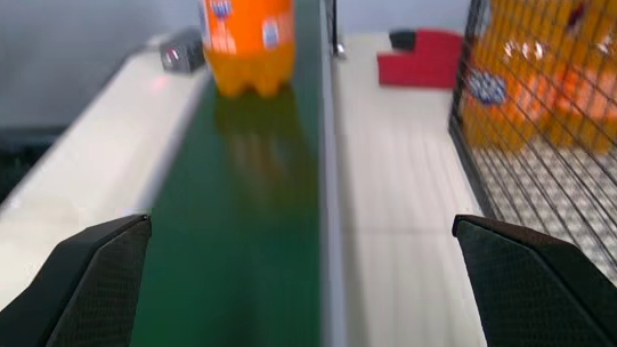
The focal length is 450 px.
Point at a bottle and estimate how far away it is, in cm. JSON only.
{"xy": [244, 14], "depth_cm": 27.6}
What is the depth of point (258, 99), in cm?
29.4
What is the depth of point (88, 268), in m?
0.069
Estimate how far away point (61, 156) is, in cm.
41.5
